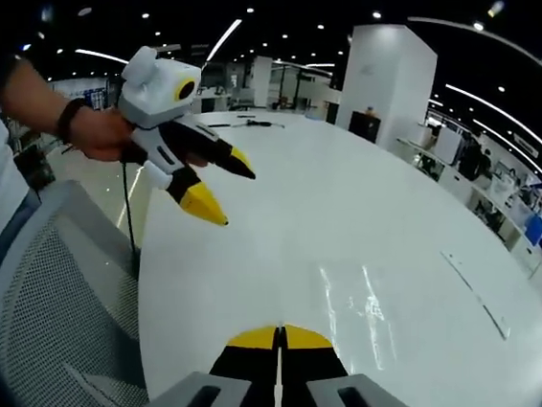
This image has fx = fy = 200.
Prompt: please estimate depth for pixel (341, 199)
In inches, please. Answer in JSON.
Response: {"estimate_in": 18.5}

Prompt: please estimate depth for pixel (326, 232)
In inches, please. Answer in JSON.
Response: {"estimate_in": 14.0}

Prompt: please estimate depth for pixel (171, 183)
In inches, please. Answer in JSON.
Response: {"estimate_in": 6.7}

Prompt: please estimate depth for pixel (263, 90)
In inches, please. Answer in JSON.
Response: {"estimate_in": 213.2}

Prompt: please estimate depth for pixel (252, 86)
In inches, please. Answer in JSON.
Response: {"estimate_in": 210.6}

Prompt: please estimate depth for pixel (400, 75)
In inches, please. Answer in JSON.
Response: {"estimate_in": 70.8}

